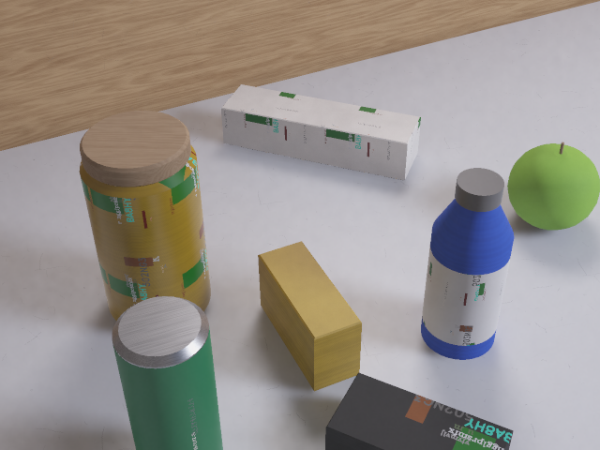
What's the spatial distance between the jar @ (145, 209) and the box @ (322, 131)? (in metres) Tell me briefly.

Straight line: 0.266 m.

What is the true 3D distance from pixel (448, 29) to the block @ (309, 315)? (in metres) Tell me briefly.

My estimate is 0.704 m.

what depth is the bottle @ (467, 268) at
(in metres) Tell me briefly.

Looks like 0.563 m.

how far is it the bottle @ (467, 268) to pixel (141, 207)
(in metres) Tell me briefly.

I get 0.217 m.

